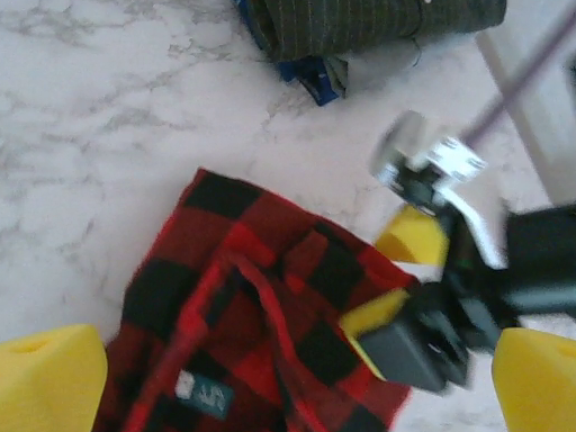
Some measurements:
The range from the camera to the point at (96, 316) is 0.259 m.
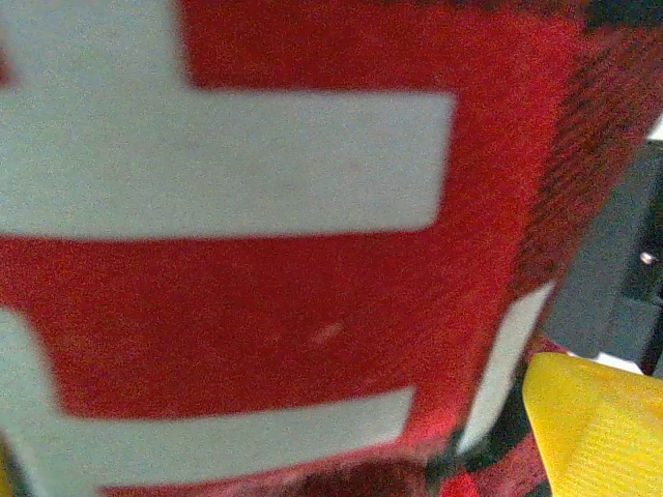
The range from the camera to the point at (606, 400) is 0.069 m.
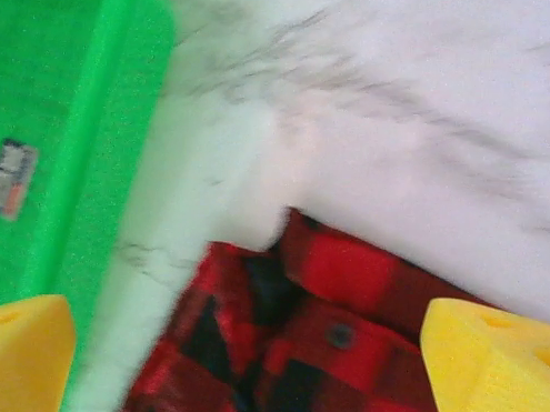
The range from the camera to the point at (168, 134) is 0.269 m.
